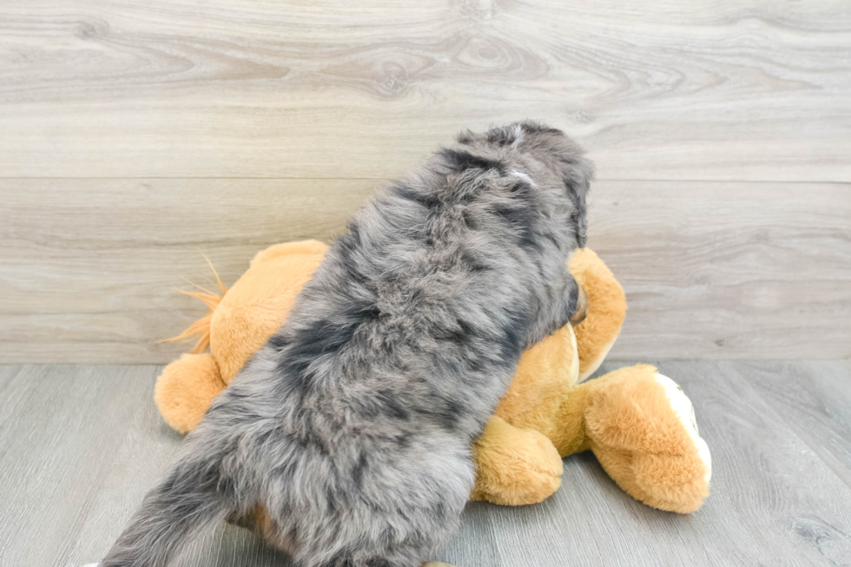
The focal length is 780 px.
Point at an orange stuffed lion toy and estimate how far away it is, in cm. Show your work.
Position in the image: (524, 414)
Opposite edges: (189, 327), (702, 440)
Size in pixels = sqrt((702 - 189)**2 + (440 - 327)**2) = 525 px
Physical size ~ 40.0 cm
Depth = focal length * physical size / size in pixels = 780 * 40.0 / 525 = 59.4 cm
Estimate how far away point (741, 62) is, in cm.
67.6
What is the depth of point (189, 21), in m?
0.634
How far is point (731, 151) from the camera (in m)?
0.702
